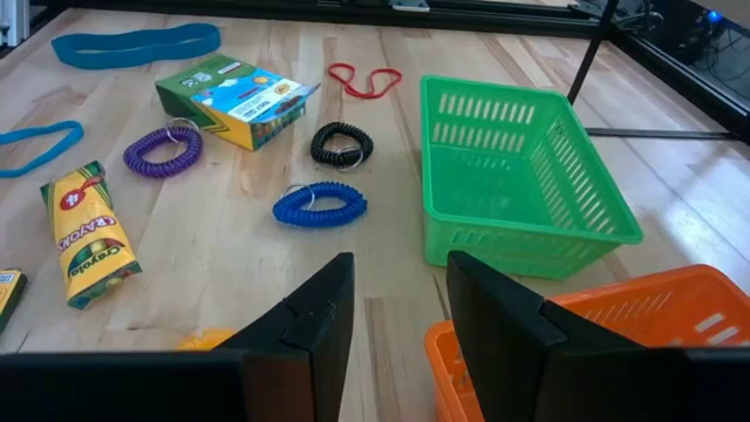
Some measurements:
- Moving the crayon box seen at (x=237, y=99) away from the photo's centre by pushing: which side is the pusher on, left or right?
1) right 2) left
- 1) right
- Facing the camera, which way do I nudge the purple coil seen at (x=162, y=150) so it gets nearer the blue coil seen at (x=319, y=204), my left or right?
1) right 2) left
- 2) left
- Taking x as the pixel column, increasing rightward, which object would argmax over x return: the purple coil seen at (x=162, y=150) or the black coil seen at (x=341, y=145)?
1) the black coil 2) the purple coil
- 1) the black coil
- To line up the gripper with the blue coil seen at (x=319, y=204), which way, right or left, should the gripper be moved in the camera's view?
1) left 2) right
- 1) left
